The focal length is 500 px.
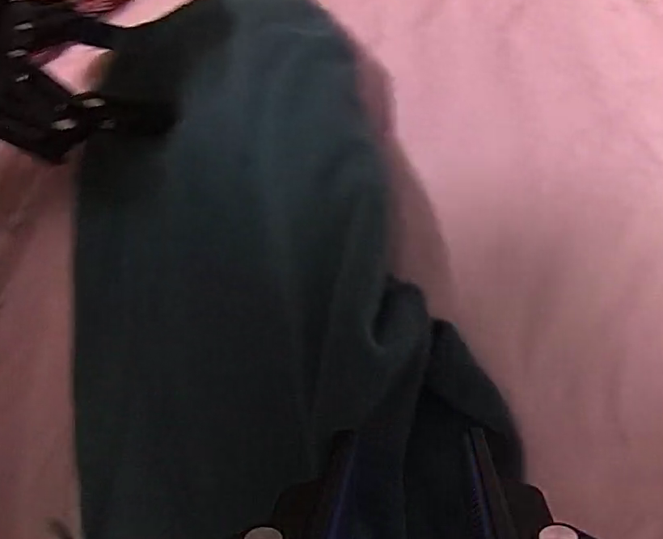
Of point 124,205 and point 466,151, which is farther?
point 124,205

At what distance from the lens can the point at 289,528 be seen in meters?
0.079

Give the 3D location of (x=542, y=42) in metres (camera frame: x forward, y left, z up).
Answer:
(0.191, -0.089, 0.104)

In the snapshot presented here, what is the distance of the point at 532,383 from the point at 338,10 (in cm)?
21.7

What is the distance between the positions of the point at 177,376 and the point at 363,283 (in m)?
0.072

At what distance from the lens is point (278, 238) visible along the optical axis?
0.170 meters

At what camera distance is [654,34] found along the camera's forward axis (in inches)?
6.71

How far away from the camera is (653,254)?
136mm

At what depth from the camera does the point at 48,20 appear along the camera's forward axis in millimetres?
201

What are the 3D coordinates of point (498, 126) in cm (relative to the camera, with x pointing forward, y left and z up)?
(18.1, -6.3, 5.7)

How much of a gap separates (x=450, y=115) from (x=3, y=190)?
271mm

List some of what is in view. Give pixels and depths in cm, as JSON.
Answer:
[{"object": "pants", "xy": [226, 213], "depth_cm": 18.4}]

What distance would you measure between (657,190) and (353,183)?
0.109 meters

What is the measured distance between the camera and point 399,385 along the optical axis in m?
0.129

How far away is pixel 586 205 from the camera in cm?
15.3

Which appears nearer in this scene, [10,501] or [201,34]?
[10,501]

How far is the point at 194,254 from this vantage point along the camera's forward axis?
7.20 inches

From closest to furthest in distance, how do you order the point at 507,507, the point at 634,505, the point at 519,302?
1. the point at 507,507
2. the point at 634,505
3. the point at 519,302
